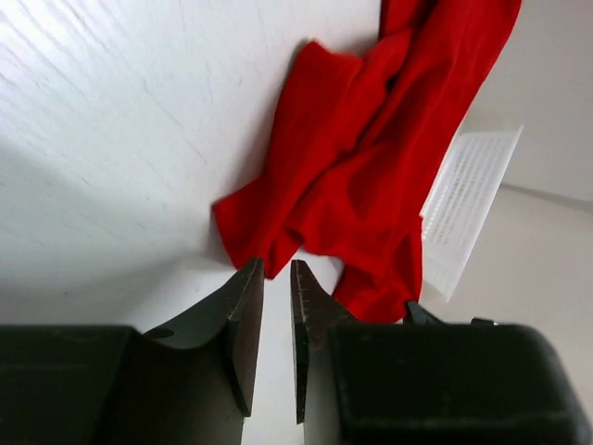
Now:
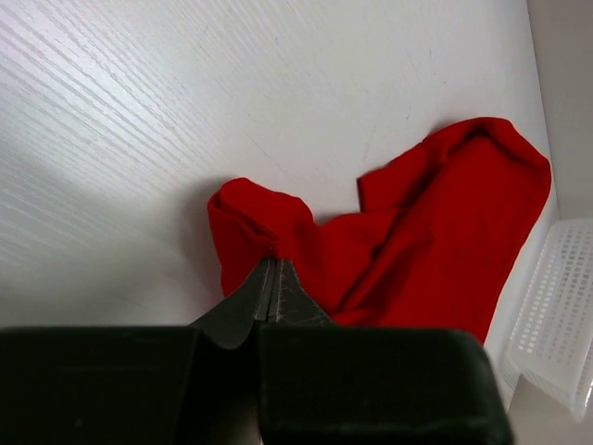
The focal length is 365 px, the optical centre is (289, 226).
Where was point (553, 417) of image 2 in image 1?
[427, 299]
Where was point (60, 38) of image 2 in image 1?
out of view
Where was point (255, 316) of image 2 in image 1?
on the gripper
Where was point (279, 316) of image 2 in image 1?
on the gripper
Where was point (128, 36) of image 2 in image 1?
out of view
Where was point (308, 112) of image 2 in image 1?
out of view
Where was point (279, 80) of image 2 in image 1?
out of view
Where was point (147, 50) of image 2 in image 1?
out of view
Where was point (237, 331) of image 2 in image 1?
on the gripper
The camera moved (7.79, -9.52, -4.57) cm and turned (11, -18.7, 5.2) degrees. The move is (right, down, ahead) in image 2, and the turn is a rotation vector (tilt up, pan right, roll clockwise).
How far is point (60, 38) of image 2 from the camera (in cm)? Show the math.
Same point in image 1: out of view, so can't triangulate
Estimated depth ~ 13.2 cm
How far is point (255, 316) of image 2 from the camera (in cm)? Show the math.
Same point in image 1: it moves with the camera, so can't triangulate
Estimated depth ~ 8.7 cm
